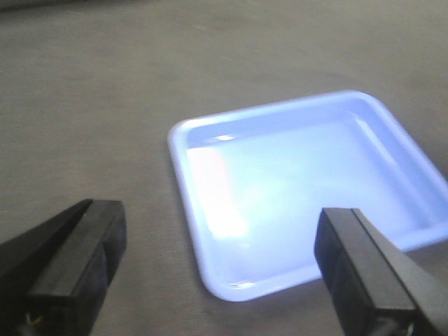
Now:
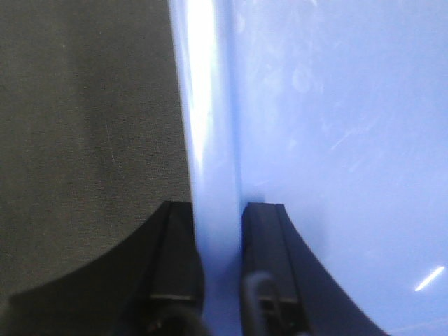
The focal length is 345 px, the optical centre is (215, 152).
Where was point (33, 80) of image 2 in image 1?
[117, 177]
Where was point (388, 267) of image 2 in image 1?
out of view
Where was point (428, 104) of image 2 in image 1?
out of view
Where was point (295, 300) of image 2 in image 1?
on the gripper
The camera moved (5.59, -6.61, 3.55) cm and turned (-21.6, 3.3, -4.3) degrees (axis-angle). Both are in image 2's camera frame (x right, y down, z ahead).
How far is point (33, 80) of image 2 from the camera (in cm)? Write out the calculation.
Match in image 1: (117, 177)
Lens distortion: small
Without the rotation = (117, 177) rotated by (21.6, -3.3, 4.3) degrees = (93, 34)
Parallax in x = 93 - 33 = 60 px
Pixels from centre = 93 - 215 = -122 px
Depth = (focal length * move right - pixels from centre * move ahead) / parallax = (345 * 5.59 - (-122) * 3.55) / 60 = (1928.55 - (-433.1)) / 60 = 2361.65 / 60 = 39.4 cm
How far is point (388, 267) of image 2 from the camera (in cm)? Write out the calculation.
Match in image 1: out of view, so can't triangulate
Depth ≈ 15.5 cm
